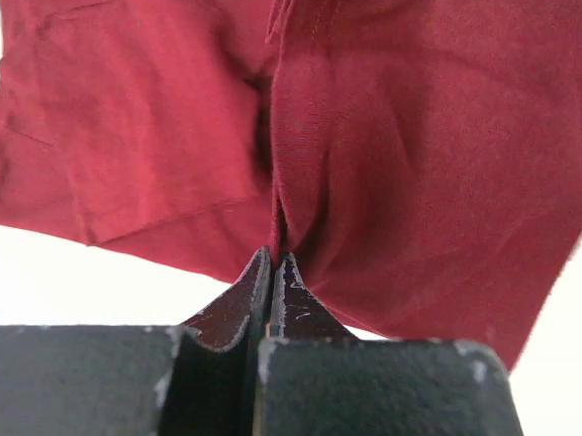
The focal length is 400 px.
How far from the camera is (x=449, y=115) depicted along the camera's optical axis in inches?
6.64

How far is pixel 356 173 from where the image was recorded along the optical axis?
6.71 inches

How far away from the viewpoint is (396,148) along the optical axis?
174 millimetres

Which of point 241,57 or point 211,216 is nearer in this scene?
point 241,57

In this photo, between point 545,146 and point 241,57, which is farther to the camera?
point 241,57

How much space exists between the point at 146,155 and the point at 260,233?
0.11 m

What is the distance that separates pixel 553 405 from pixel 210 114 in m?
0.26

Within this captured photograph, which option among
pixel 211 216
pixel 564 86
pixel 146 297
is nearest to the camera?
pixel 564 86

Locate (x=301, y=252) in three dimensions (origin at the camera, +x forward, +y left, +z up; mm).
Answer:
(162, -4, -14)

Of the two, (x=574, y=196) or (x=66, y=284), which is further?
(x=66, y=284)

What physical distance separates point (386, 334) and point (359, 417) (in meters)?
0.17

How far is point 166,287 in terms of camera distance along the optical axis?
293mm

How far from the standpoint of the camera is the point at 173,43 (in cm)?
27.2

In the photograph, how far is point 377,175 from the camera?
0.17 m

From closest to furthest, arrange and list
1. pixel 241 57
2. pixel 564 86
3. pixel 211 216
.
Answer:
pixel 564 86 → pixel 241 57 → pixel 211 216

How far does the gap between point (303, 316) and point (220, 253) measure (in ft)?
0.62

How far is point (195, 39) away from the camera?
0.26 metres

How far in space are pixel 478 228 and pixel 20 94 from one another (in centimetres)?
37.2

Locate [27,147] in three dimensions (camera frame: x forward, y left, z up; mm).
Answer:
(338, 227, 61)

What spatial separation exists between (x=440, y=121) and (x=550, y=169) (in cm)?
4.9

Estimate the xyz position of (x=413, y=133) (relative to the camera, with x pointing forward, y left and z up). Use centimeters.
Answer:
(17.3, -5.4, 3.7)

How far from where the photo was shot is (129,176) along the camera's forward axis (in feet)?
0.98

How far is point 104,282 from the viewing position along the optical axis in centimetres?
31.6
